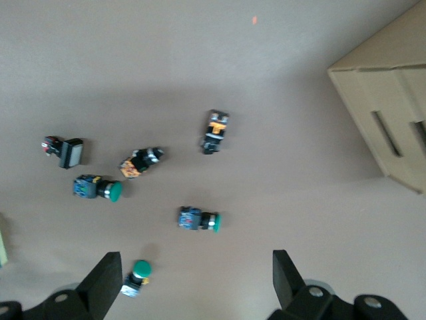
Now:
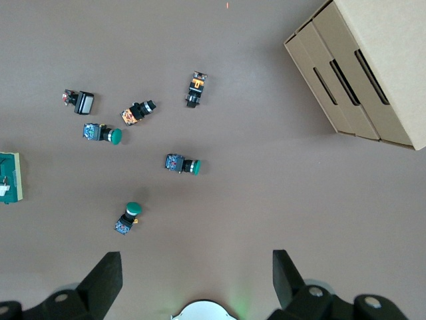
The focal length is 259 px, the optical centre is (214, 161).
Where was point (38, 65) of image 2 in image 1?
[6, 105]
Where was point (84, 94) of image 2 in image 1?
[70, 144]
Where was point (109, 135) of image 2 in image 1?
[106, 191]
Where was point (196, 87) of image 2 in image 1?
[215, 133]
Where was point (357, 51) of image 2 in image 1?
out of view
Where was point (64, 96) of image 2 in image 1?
[45, 145]
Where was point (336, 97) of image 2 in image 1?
[404, 149]
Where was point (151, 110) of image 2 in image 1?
[157, 159]
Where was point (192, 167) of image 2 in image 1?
[210, 224]
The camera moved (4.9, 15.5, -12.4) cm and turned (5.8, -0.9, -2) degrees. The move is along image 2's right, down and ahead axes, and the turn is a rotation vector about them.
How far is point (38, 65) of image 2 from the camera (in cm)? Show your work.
In image 1: (6, 105)
Lens distortion: small
Corrected for the turn = (6, 105) rotated by (-5.8, 0.9, 2) degrees = (18, 126)
Disparity in y = 126 - 65 = 61 px
Pixels from centre = 126 - 161 = -35 px
Depth = (focal length * move down - pixels from centre * move ahead) / disparity = (259 * 15.5 - (-35) * (-12.4)) / 61 = (4014.5 - 434) / 61 = 3580.5 / 61 = 58.7 cm
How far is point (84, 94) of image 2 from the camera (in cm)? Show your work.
In image 1: (70, 144)
Lens distortion: small
Corrected for the turn = (70, 144) rotated by (-5.8, 0.9, 2) degrees = (76, 165)
Disparity in y = 165 - 94 = 71 px
Pixels from centre = 165 - 161 = 4 px
Depth = (focal length * move down - pixels from centre * move ahead) / disparity = (259 * 15.5 - 4 * (-12.4)) / 71 = (4014.5 - (-49.6)) / 71 = 4064.1 / 71 = 57.2 cm
